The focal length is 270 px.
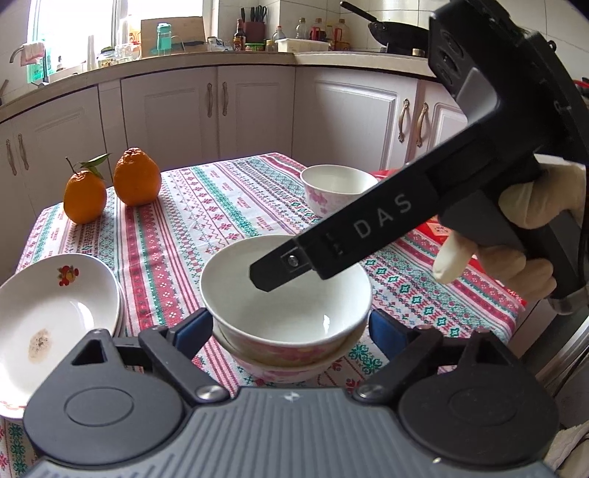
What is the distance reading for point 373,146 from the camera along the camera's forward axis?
0.894 m

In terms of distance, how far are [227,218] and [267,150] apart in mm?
950

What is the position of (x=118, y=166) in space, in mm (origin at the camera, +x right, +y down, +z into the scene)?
(-267, -125, 348)

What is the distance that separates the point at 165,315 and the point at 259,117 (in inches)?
43.10

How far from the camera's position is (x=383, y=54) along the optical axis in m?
0.665

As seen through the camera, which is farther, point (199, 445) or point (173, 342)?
point (173, 342)

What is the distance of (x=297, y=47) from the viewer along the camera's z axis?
1013 millimetres

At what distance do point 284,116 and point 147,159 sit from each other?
37.64 inches

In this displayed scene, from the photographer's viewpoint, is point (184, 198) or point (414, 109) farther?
point (414, 109)

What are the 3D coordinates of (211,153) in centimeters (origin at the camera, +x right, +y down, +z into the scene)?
(-34.0, -39.6, 108.6)

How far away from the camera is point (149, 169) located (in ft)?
1.222

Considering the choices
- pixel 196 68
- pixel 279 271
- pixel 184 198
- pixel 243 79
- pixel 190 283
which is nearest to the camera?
pixel 279 271

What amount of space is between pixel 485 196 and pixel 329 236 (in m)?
0.067

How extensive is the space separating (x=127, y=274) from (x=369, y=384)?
288mm

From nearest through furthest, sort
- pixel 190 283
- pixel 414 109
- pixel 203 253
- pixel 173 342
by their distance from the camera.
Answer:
1. pixel 173 342
2. pixel 190 283
3. pixel 203 253
4. pixel 414 109

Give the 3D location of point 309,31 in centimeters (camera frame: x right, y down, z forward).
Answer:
(9.7, -117.4, 115.1)

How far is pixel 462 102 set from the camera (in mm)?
121

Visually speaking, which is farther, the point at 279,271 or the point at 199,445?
the point at 279,271

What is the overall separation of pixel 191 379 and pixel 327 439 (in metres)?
0.039

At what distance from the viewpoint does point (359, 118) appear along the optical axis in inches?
35.40

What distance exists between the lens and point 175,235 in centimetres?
33.4

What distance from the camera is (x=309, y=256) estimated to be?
3.80 inches

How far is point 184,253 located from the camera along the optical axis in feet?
1.001
